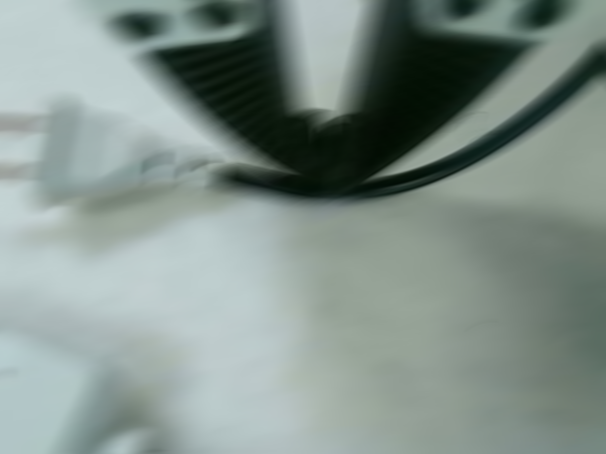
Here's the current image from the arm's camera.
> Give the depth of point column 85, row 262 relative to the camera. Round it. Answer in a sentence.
It's about 13 centimeters away.
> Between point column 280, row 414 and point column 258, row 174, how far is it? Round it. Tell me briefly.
Estimated: 7 centimeters.
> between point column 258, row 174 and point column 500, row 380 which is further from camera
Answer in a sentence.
Point column 258, row 174 is farther.
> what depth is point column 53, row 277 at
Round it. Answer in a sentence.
I'd estimate 13 centimeters.
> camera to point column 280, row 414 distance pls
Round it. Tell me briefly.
11 centimeters.
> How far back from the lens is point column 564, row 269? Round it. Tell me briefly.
Roughly 13 centimeters.
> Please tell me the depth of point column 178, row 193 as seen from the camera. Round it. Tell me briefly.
About 15 centimeters.
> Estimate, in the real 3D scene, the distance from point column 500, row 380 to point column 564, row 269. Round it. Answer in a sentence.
My estimate is 4 centimeters.
